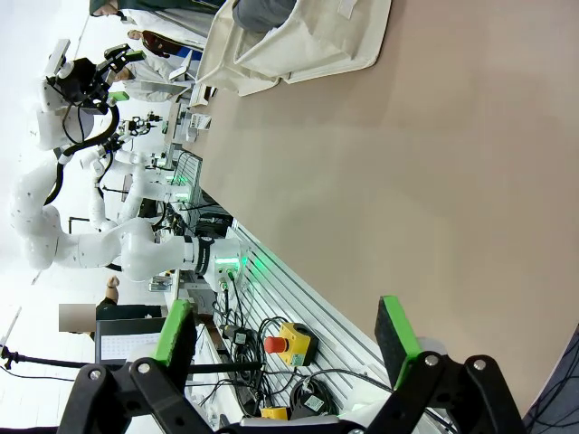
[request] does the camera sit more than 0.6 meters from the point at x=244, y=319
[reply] yes
